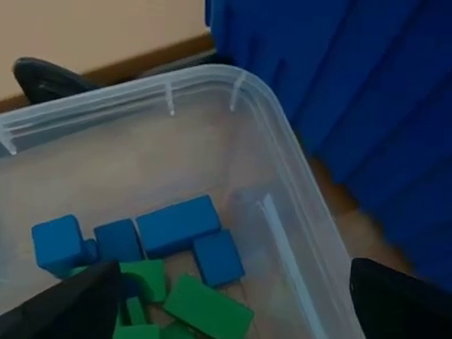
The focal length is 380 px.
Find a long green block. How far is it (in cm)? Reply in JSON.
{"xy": [146, 271], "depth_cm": 25.8}
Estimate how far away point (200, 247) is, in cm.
28.4
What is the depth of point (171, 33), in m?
0.401
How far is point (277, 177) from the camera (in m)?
0.181
